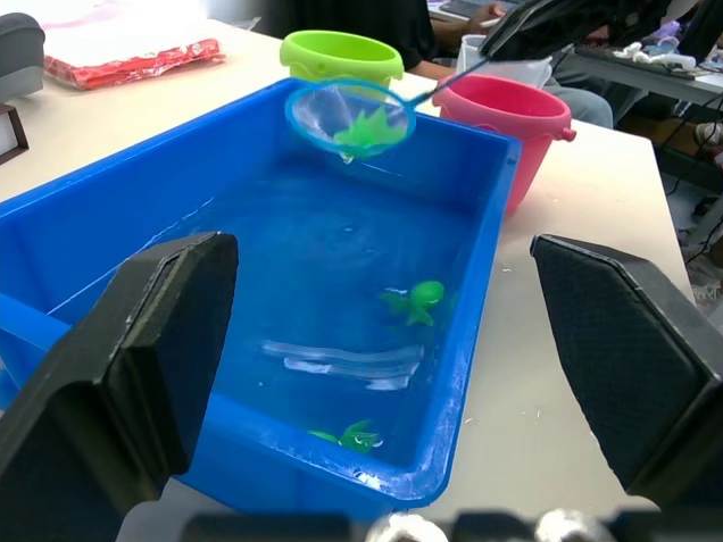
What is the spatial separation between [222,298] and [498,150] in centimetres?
26.4

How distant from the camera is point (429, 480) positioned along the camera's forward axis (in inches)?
4.48

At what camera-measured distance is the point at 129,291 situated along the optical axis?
63 millimetres

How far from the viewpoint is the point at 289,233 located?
11.83 inches

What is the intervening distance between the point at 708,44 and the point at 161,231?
144.3 centimetres

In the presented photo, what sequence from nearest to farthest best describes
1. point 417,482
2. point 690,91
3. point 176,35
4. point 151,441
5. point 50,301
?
point 151,441, point 417,482, point 50,301, point 176,35, point 690,91

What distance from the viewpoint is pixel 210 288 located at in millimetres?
79

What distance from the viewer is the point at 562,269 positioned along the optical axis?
0.283 feet

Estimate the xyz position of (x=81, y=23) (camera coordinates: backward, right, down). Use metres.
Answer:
(-0.599, -0.381, -0.337)

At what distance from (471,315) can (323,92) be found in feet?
0.60

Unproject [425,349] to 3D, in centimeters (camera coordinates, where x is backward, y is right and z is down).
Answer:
(-23.0, 3.3, 4.0)

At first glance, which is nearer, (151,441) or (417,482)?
(151,441)

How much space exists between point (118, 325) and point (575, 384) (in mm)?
77

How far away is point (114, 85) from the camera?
0.51 meters

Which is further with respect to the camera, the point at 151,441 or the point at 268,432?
the point at 268,432

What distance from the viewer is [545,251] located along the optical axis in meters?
0.09

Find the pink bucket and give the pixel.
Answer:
(506, 111)

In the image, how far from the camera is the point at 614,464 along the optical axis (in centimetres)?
7.1
